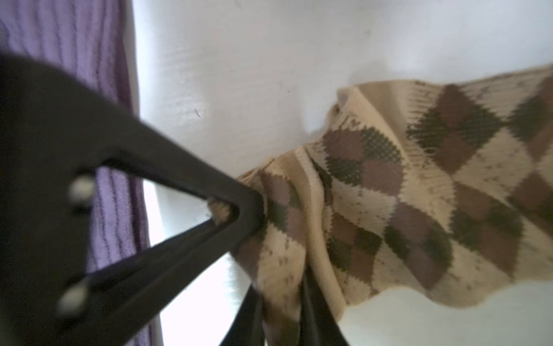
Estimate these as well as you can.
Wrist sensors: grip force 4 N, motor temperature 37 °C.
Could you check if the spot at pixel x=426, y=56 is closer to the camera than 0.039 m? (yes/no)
No.
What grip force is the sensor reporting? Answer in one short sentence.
The grip force is 4 N.
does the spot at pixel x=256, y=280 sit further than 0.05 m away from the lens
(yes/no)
Yes.
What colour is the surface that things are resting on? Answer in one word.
White
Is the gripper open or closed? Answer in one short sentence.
The gripper is closed on some fabric.
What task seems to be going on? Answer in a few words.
Picking up or moving a patterned knit item.
